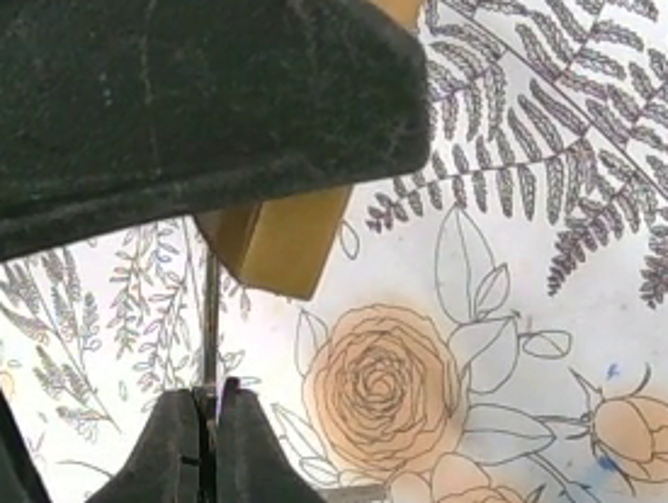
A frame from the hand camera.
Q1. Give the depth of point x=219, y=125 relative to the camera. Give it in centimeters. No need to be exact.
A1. 9 cm.

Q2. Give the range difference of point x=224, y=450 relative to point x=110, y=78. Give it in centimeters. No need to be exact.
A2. 3 cm.

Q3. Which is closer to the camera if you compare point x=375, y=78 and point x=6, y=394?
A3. Point x=375, y=78.

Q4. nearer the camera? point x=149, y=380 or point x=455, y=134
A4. Point x=455, y=134.

